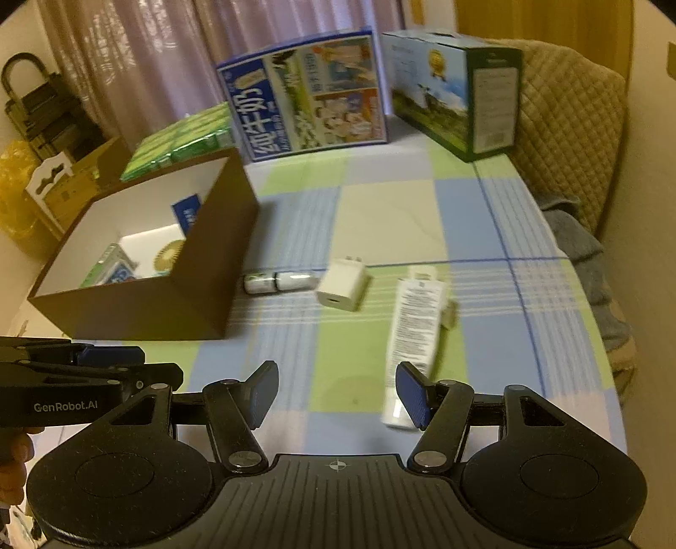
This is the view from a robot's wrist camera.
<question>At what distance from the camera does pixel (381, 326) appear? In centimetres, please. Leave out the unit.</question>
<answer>33</answer>
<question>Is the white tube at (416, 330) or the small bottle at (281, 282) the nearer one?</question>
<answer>white tube</answer>
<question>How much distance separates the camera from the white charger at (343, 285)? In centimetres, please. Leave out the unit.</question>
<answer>34</answer>
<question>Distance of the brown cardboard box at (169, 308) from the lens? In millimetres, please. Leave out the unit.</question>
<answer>304</answer>
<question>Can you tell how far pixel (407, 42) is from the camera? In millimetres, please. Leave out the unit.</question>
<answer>426</answer>
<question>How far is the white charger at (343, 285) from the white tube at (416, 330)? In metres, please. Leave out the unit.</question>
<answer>0.10</answer>
